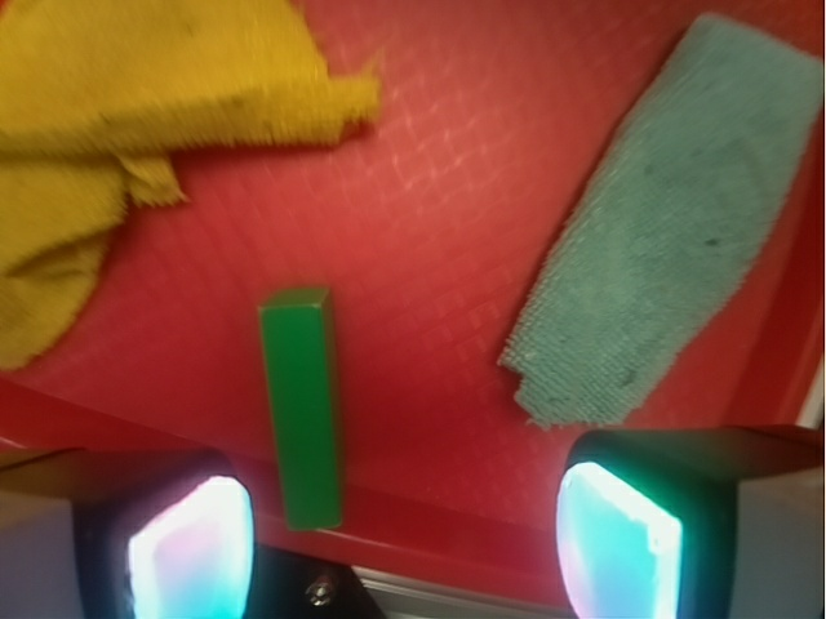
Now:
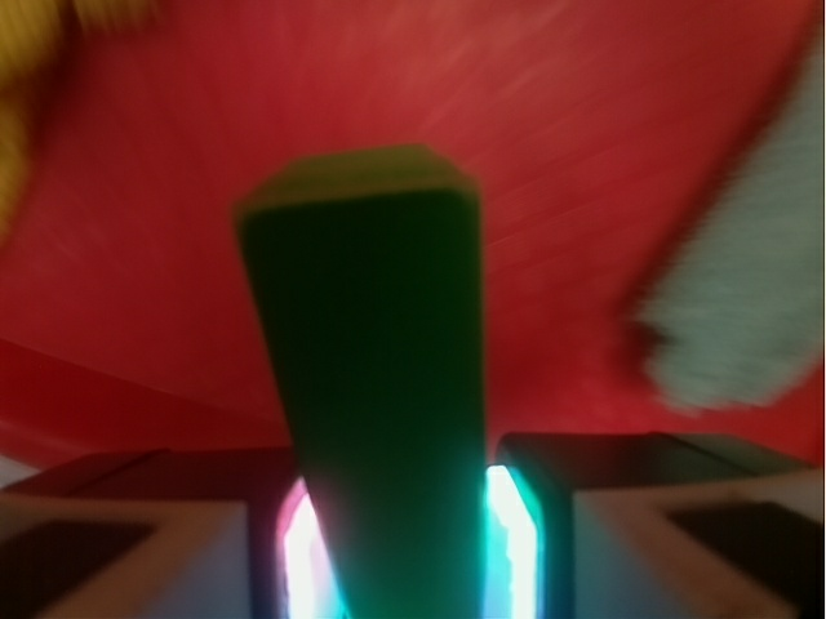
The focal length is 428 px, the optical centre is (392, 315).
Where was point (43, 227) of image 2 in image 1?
[102, 321]
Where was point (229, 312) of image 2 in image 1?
[223, 375]
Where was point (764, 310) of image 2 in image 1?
[591, 351]
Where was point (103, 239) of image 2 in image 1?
[142, 328]
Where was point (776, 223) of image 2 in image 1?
[581, 291]
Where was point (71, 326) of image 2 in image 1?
[113, 389]
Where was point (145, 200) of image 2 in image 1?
[171, 302]
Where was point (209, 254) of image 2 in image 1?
[211, 335]
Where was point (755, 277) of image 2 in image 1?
[575, 329]
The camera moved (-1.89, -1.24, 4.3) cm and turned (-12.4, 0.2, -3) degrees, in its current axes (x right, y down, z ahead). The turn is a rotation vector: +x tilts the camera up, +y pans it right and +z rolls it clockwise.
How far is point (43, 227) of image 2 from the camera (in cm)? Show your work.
Same point in image 1: (102, 321)
Lens distortion: too large to triangulate
Estimated depth: about 7.9 cm
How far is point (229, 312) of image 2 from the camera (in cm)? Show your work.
Same point in image 1: (223, 375)
Lens distortion: small
Corrected for the turn = (223, 375) rotated by (12.4, -0.2, 3) degrees = (222, 273)
Shift in y = 273 - 312 = -39 px
Pixels from centre = 273 - 315 = -42 px
Depth = (focal length * move down - pixels from centre * move ahead) / shift = (428 * (-1.24) - (-42) * 4.3) / (-39) = (-530.72 - (-180.6)) / (-39) = -350.12 / (-39) = 9.0 cm
